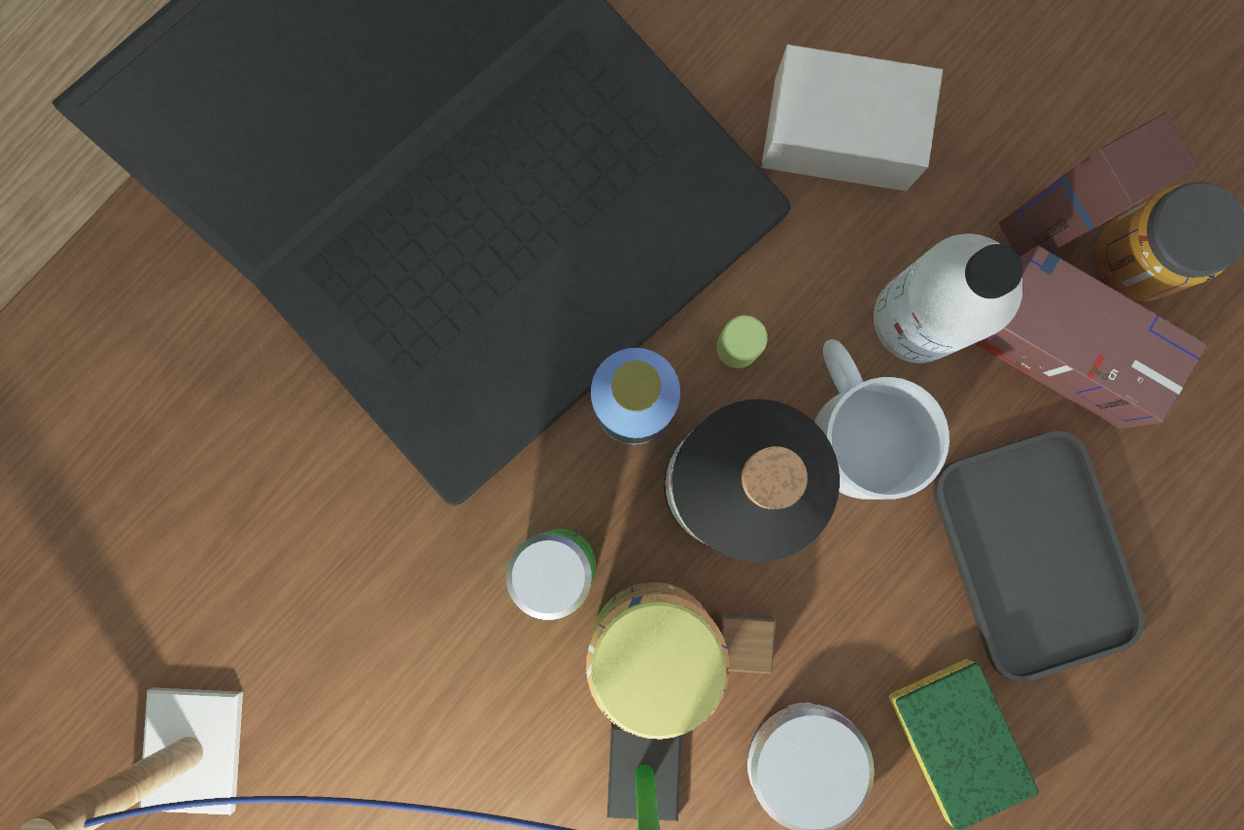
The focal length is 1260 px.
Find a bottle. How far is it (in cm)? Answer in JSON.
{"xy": [635, 395], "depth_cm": 75.5}
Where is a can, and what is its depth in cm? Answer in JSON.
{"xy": [551, 573], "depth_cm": 77.5}
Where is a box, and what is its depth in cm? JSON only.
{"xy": [851, 118], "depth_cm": 86.0}
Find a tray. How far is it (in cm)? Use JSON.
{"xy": [1038, 556], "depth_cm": 90.6}
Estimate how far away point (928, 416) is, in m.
0.87
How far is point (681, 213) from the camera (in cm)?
91.4
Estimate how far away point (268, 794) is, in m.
0.90
